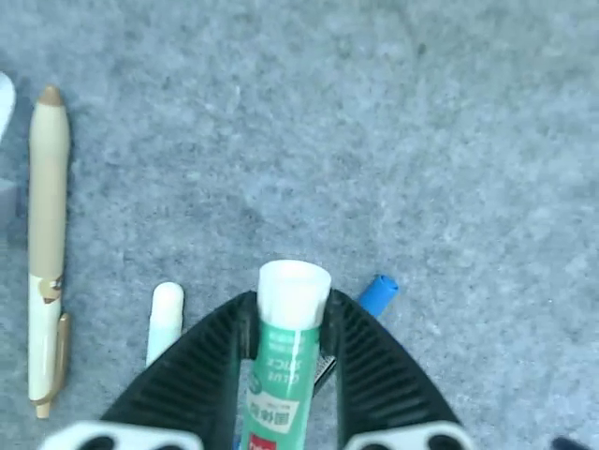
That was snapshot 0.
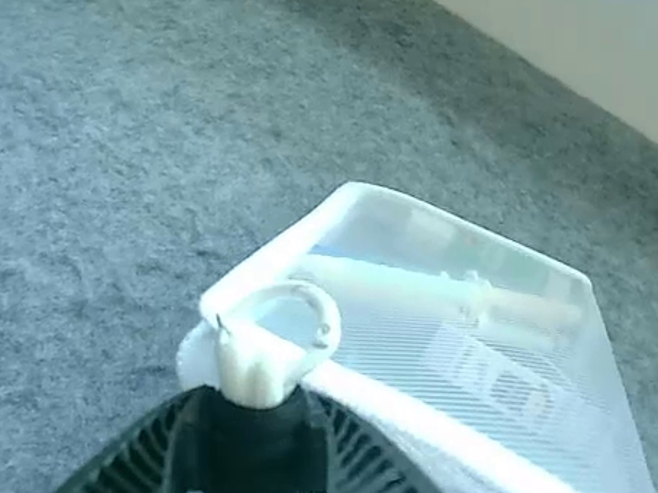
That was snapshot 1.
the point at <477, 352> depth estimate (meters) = 0.27
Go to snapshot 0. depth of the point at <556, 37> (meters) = 0.13
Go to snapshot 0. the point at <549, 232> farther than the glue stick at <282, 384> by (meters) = 0.04
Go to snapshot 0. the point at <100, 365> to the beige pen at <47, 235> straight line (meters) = 0.07
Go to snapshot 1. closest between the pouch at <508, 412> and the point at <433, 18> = pouch at <508, 412>
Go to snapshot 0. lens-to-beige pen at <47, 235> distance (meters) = 0.15
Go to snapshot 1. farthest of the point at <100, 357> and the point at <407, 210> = point at <407, 210>
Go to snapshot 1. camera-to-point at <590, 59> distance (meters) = 0.44
